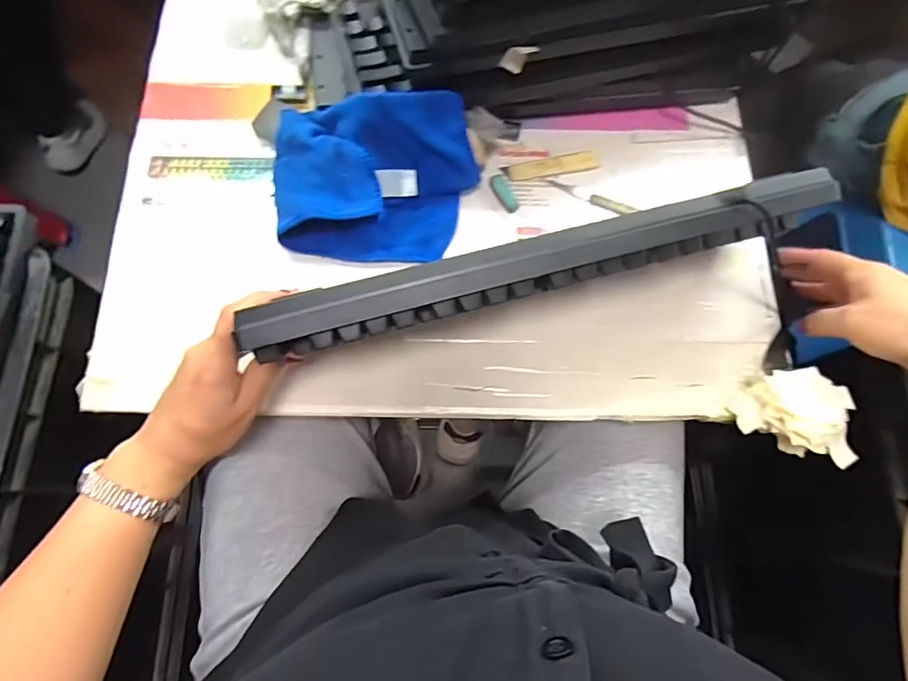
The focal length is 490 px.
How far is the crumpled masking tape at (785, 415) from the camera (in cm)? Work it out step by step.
Opposite edges: (728, 410), (850, 445)
True span ≈ 10.7 cm
Span in pixels = √((850 − 728)² + (445 − 410)²) = 127 px
Distance = focal length × true span ÷ span in pixels = 490 × 10.7 ÷ 127 = 41.3 cm
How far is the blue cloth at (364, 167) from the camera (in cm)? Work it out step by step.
Opposite edges: (273, 177), (480, 177)
True span ≈ 19.2 cm
Span in pixels = 480 − 273 = 207 px
Distance = focal length × true span ÷ span in pixels = 490 × 19.2 ÷ 207 = 45.4 cm
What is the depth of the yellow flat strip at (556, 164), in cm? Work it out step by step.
Opposite edges: (506, 173), (597, 159)
True span ≈ 9.4 cm
Span in pixels = √((597 − 506)² + (173 − 159)²) = 92 px
Distance = focal length × true span ÷ span in pixels = 490 × 9.4 ÷ 92 = 50.1 cm
